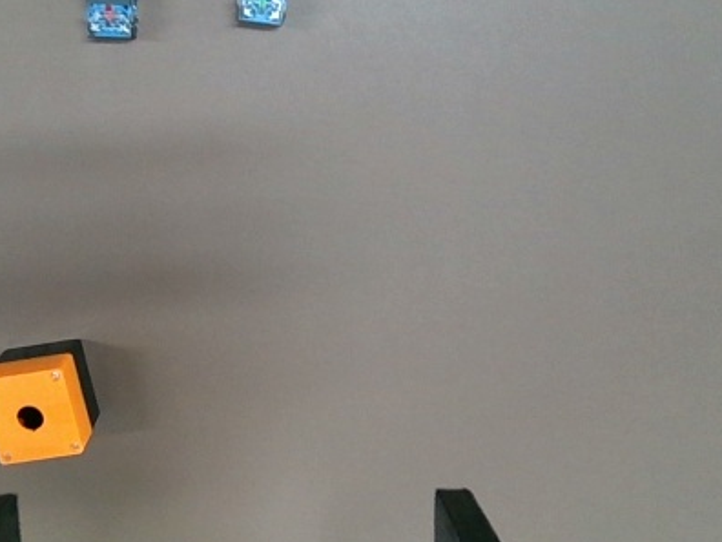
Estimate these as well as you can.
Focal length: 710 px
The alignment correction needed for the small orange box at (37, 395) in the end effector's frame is 17.6 centimetres to the left and 10.5 centimetres down.
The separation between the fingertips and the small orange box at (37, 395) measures 44.4 centimetres.
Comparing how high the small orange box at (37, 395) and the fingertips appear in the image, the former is higher.
